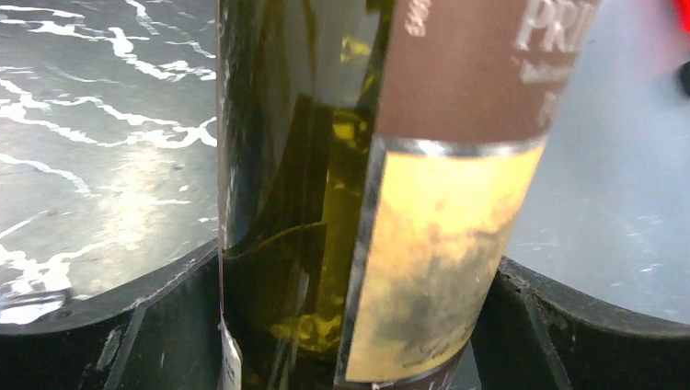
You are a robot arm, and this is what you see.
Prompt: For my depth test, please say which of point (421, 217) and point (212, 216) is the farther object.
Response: Point (212, 216)

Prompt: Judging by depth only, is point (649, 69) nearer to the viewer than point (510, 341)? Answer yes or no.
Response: No

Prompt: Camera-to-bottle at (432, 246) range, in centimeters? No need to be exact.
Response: About 8 cm

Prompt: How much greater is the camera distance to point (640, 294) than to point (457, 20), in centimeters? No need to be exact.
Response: About 35 cm

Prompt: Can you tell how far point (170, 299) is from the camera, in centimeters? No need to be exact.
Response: About 9 cm

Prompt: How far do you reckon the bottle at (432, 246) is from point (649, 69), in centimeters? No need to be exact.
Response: About 62 cm

